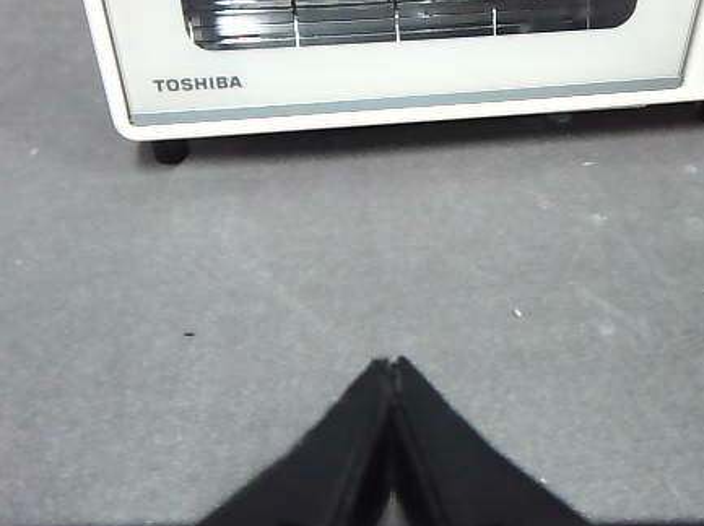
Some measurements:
### The oven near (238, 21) sideways from the fingers: how far? No need to be exact. Don't use digits.
Left seven centimetres.

### How far is the oven in front of your fingers, counting only the gripper's forward direction? No need to be exact. Don't use digits.
Twenty-five centimetres.

